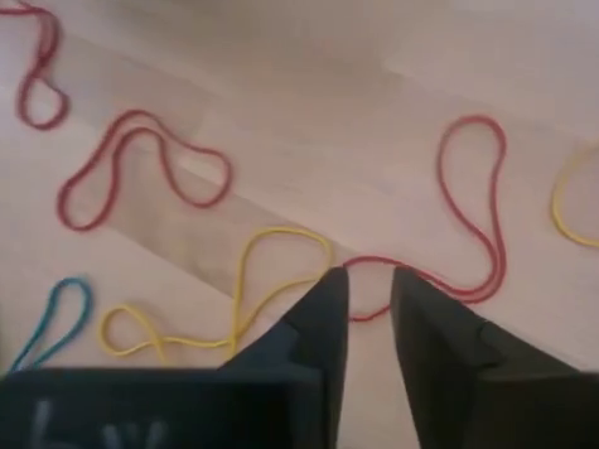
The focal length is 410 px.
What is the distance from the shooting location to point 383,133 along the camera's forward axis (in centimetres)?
20.6

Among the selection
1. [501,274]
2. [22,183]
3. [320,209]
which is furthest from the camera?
[22,183]

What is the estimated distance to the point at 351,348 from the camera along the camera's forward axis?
0.620ft

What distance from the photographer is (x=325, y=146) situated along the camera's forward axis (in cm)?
21.3

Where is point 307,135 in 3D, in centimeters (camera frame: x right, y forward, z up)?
(0.4, 21.7, 4.7)

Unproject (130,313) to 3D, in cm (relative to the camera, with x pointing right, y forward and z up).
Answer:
(-8.8, 22.2, -4.7)

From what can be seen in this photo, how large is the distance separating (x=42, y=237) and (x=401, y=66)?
0.735 feet

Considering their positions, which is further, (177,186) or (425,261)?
(177,186)

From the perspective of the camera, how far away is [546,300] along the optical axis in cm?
17.1

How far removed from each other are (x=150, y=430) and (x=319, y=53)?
22.1cm

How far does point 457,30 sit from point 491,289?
0.13 metres

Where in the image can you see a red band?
[478,206]

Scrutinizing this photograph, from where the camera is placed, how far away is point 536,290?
0.17m

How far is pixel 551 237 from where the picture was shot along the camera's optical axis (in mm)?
176

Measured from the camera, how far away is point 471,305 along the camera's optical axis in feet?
0.59

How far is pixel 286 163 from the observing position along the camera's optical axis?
8.52 inches

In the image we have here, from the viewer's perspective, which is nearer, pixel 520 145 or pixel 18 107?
pixel 520 145

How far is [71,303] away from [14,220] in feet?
0.22
